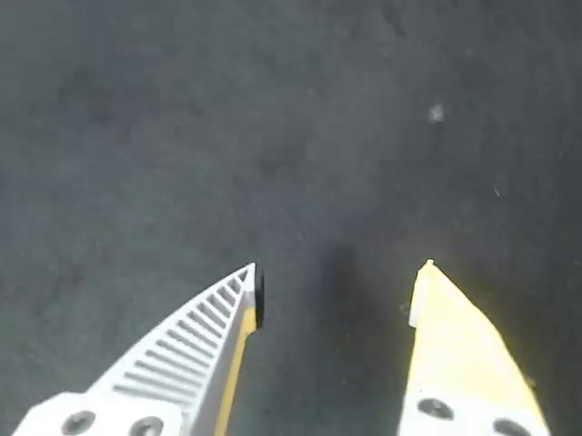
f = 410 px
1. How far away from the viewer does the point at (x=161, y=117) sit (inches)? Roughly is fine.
7 inches
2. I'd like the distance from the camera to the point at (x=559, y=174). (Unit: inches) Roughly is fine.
6 inches
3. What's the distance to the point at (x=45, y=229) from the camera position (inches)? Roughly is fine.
7 inches
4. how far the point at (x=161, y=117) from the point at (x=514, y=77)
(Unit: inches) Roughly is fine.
6 inches
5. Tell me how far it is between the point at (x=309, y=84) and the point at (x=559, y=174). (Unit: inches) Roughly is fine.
4 inches
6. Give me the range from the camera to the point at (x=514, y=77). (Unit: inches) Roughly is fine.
6 inches
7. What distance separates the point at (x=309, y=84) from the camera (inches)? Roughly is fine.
7 inches
